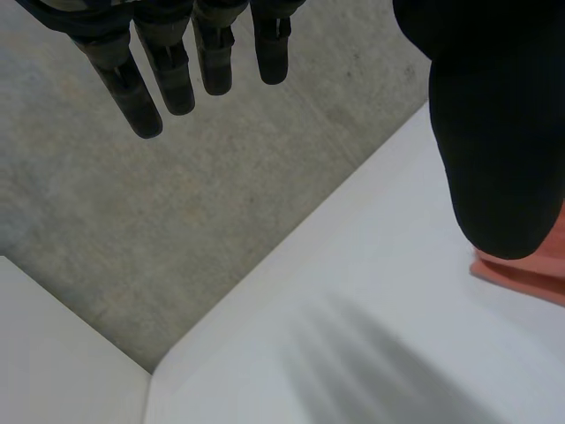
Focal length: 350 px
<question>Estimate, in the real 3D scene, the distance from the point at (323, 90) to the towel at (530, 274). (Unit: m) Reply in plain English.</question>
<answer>Somewhere around 0.519 m.</answer>
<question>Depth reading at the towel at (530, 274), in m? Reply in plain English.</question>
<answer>The camera is 0.246 m from the towel at (530, 274).</answer>
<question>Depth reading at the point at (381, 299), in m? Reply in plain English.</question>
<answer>0.334 m or so.</answer>
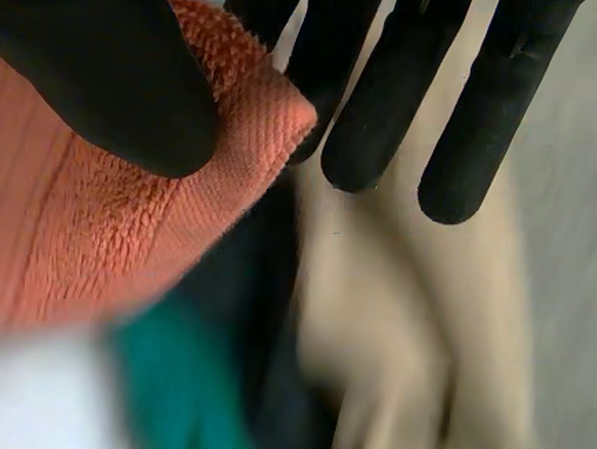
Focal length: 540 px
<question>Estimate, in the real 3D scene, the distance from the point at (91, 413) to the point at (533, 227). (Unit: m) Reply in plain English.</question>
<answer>Somewhere around 0.534 m.</answer>
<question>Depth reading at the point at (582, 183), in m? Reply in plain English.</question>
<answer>The camera is 0.586 m from the point at (582, 183).</answer>
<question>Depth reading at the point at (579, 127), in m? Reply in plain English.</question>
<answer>0.565 m or so.</answer>
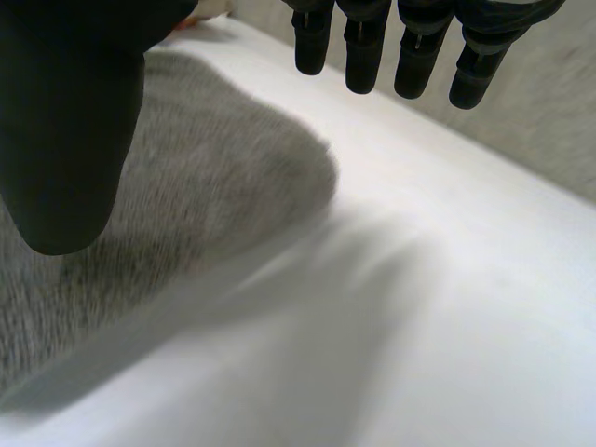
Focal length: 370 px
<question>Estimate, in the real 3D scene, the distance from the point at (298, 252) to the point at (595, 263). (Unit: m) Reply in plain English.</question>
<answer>Somewhere around 0.293 m.</answer>
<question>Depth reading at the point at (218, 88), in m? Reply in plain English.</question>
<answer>The camera is 0.375 m from the point at (218, 88).</answer>
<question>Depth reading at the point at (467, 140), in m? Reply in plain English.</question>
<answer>0.570 m or so.</answer>
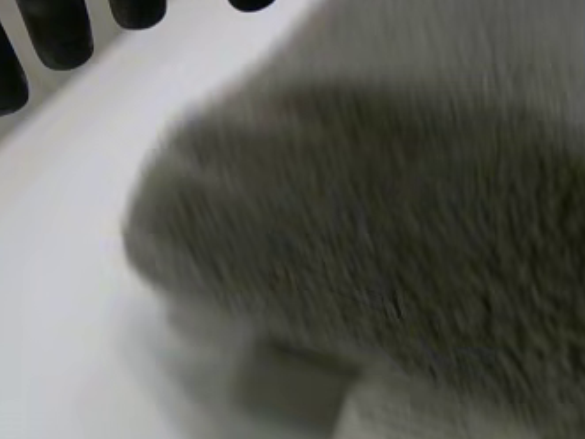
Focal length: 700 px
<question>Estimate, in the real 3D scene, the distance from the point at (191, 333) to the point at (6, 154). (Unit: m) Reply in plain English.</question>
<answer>Somewhere around 0.396 m.</answer>
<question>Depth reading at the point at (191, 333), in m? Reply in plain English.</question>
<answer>The camera is 0.243 m from the point at (191, 333).</answer>
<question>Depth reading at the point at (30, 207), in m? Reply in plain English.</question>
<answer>0.428 m or so.</answer>
